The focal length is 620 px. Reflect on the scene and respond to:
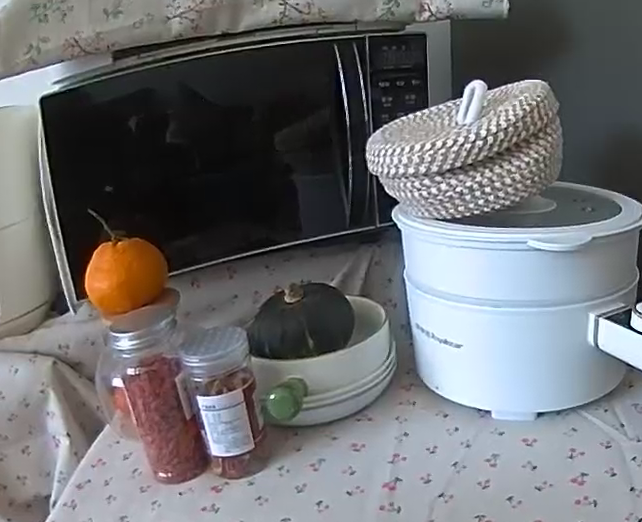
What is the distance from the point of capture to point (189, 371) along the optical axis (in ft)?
1.595

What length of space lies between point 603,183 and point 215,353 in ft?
1.640

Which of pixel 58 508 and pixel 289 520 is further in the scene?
pixel 58 508

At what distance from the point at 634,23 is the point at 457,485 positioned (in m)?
0.536

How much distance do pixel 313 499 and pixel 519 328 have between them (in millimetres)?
218

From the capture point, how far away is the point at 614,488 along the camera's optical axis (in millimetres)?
408

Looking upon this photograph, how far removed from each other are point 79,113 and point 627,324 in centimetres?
58.4

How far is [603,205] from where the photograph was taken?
54.0 cm

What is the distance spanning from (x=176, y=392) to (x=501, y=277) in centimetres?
28.0

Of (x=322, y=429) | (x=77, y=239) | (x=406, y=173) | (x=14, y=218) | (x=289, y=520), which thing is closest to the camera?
(x=289, y=520)

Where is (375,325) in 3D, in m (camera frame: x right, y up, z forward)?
(0.054, -0.064, 0.605)

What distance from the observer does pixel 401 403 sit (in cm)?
57.8

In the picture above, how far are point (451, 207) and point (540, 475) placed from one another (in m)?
0.229

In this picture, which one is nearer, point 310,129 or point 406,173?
point 406,173

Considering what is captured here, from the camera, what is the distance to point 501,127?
1.500 feet

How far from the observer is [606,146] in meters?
0.680

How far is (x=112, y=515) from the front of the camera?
1.593ft

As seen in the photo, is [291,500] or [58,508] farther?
[58,508]

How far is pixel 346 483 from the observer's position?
1.554 feet

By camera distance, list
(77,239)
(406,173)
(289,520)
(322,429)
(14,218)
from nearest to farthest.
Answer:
(289,520) → (406,173) → (322,429) → (77,239) → (14,218)

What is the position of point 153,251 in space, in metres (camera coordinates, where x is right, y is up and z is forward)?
(-0.164, 0.017, 0.594)

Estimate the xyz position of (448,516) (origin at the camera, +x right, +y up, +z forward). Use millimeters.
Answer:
(91, -186, 415)

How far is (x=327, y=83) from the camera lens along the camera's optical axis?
700mm
